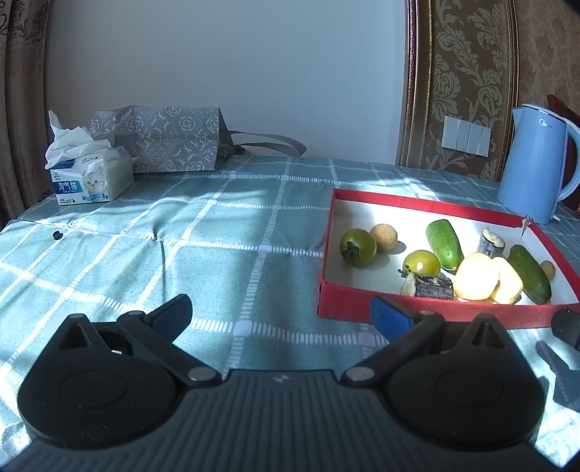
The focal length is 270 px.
Compute the norm of the vector from the surface at (408, 191) to the surface at (142, 235). Reply in plain English.
420 mm or so.

Need depth of the surface at (360, 158) from the camera. Reply in plain English.
Close to 697 mm.

Estimate the distance between the camera and the surface at (406, 382). Reply in plain English.
Close to 55 mm.

